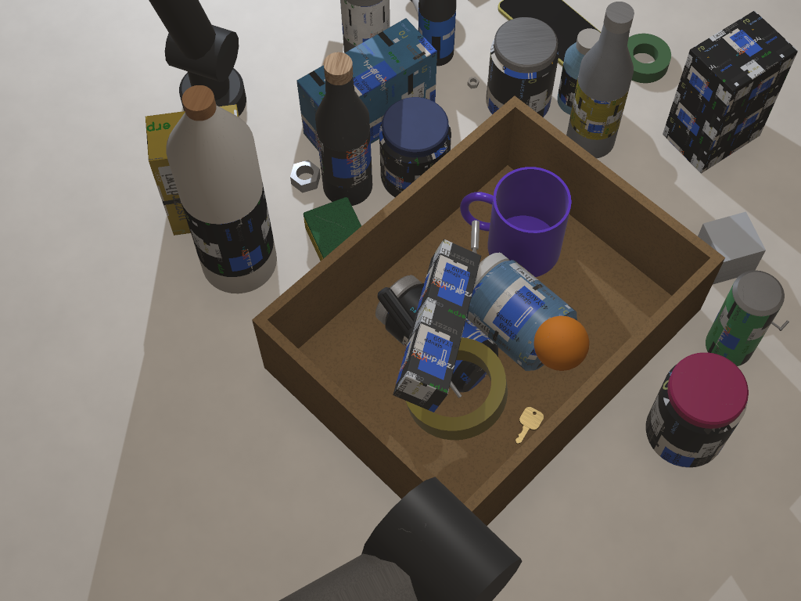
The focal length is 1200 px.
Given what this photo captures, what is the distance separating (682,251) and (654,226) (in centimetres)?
4.1

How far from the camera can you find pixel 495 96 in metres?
1.452

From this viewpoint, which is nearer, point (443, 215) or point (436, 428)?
point (436, 428)

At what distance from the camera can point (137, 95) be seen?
1.511 m

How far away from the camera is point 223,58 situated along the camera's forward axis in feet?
4.576

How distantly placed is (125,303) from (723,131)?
718 mm

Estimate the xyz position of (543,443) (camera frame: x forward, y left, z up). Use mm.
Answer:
(1179, -141, -141)

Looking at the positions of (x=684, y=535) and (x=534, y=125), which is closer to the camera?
(x=684, y=535)

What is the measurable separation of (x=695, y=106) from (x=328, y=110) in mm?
430

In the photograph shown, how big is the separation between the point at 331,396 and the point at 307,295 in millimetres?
126

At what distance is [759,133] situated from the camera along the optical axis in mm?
1470

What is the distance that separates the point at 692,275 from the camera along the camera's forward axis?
1310mm

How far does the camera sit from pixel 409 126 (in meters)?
1.354

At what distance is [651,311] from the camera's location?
136.4 centimetres

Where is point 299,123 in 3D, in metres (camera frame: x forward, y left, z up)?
(1.490, 0.126, 0.220)

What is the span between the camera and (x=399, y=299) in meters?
1.300

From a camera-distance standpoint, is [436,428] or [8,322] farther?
[8,322]

